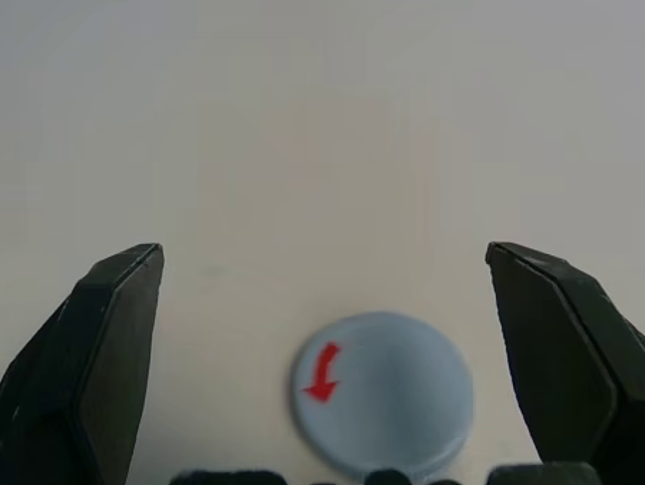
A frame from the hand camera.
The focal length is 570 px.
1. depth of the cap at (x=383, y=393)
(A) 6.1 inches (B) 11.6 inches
(A)
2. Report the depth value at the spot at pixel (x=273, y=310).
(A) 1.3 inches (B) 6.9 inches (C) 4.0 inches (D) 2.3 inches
(B)
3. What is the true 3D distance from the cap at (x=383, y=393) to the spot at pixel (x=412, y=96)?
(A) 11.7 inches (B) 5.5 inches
(B)
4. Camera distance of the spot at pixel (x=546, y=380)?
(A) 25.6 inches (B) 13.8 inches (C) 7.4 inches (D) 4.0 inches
(D)
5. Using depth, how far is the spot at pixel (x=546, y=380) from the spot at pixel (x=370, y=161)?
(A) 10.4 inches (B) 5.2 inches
(B)
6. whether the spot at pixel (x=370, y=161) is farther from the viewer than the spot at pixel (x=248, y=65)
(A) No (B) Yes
(A)
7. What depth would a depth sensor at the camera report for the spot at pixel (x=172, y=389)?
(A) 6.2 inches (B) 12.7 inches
(A)
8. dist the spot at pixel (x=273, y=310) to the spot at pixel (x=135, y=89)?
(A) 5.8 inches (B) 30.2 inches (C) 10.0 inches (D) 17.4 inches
(A)
